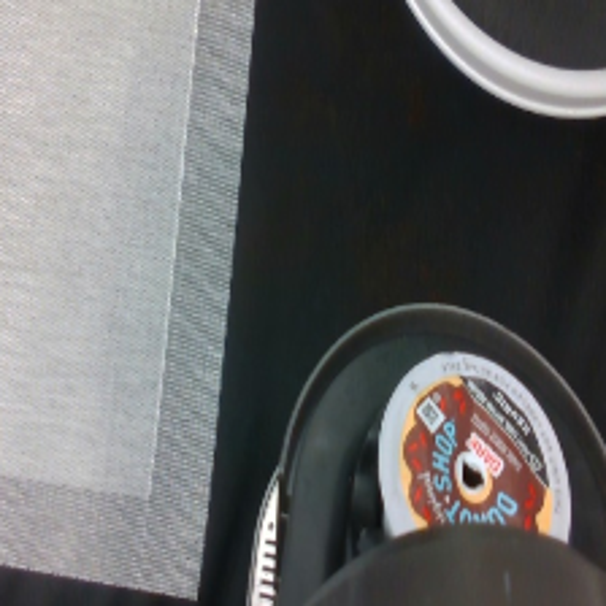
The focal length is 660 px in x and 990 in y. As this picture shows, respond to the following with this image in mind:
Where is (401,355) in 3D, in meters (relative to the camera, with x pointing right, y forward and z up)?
(0.029, 0.213, -0.011)

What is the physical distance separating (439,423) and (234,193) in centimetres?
32.5

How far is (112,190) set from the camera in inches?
19.19

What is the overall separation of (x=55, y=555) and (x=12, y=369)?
0.093m

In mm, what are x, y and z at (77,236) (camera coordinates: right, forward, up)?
(-171, 484, 32)

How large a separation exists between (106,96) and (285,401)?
0.200 metres

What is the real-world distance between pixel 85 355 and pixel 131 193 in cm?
8.4

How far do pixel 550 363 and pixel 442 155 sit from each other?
125 millimetres

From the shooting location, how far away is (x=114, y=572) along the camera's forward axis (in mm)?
460

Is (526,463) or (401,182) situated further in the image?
(401,182)

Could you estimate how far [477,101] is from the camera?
1.606ft

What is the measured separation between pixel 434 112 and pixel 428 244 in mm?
66

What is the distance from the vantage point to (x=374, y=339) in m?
0.218

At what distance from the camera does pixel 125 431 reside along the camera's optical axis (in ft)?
1.544

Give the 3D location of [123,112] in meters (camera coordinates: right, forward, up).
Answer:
(-0.140, 0.493, 0.094)

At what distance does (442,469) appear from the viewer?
0.178 m

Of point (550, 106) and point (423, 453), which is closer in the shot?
point (423, 453)

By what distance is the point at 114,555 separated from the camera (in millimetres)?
461

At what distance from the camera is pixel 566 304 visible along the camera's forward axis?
0.475 metres

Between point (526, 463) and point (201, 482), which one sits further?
point (201, 482)

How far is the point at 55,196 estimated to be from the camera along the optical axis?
48.7 cm
